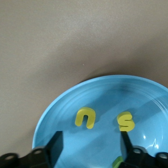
The gap from the gripper tips to the blue plate seen at (162, 105) is around 3.6 inches.
